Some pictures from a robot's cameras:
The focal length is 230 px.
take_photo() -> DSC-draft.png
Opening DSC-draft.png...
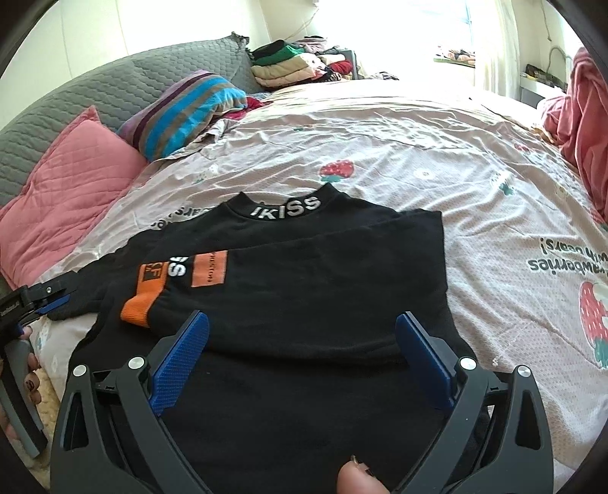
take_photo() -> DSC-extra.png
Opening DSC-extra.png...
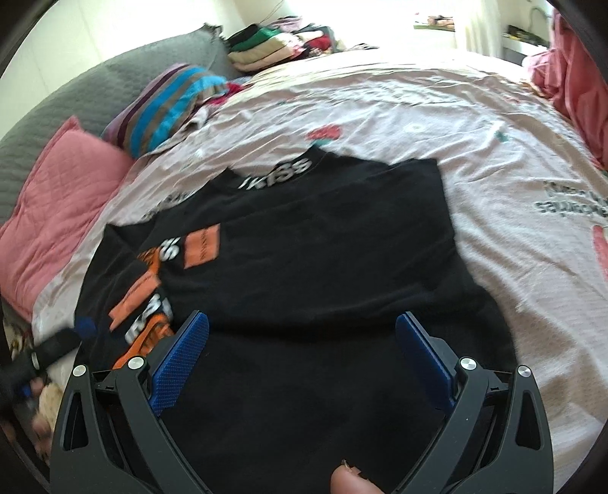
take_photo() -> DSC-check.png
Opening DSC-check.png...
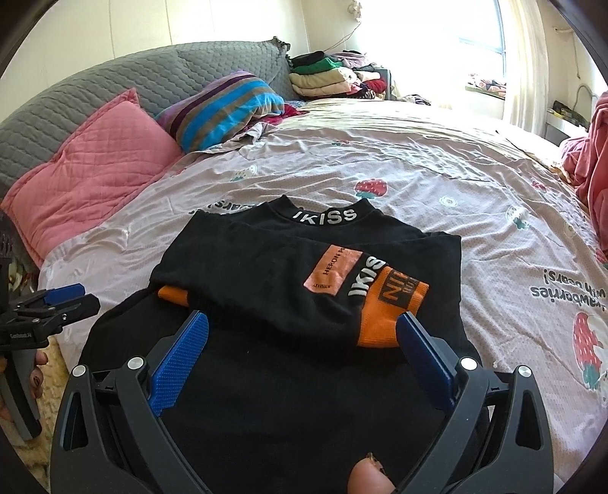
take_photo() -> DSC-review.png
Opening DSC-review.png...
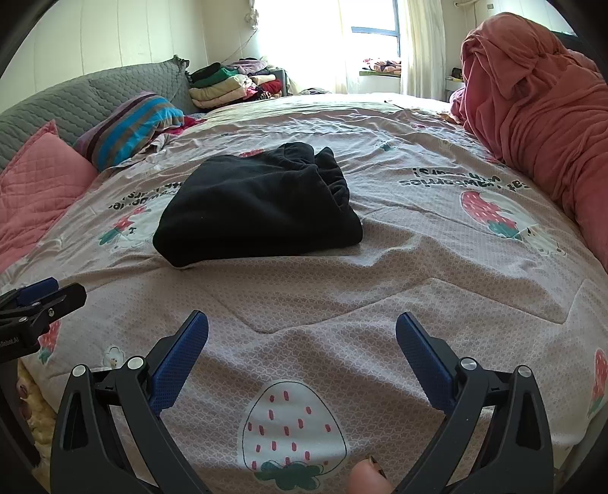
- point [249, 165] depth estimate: 10.9 inches
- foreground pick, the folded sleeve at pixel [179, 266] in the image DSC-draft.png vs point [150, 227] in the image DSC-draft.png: the folded sleeve at pixel [179, 266] in the image DSC-draft.png
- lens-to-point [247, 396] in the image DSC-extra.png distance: 4.9 inches
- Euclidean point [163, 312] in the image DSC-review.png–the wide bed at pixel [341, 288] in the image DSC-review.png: 6.1 inches
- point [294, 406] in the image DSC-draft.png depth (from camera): 5.3 inches
